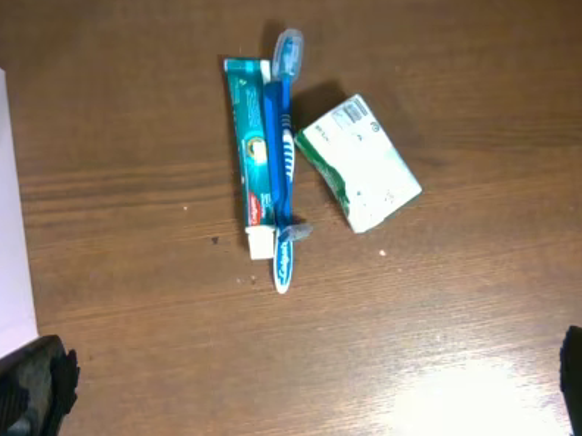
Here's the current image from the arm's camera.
> From the camera, which is not to the right of the other, the toothpaste tube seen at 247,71 or the green-and-white packet seen at 346,144?
A: the green-and-white packet
B: the toothpaste tube
B
> Which would a vertical shutter slit moving right-to-left across the frame expose last, the green-and-white packet seen at 346,144 or the toothpaste tube?
A: the green-and-white packet
B: the toothpaste tube
B
